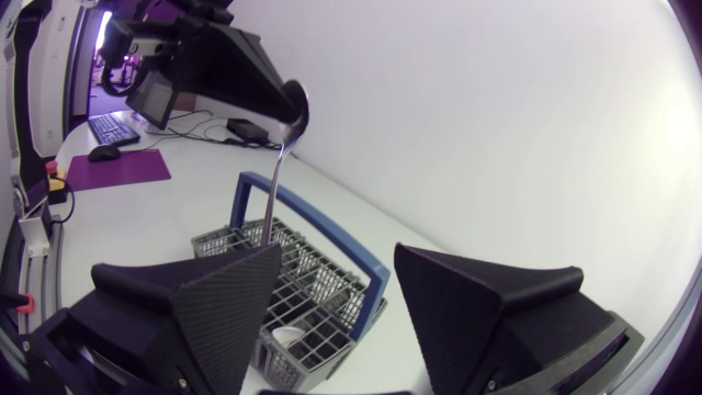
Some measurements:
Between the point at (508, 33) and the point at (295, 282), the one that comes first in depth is the point at (295, 282).
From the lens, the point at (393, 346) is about 13.4 in away.
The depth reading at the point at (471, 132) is 24.5 in.
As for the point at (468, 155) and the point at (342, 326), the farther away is the point at (468, 155).
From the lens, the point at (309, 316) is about 9.1 in away.
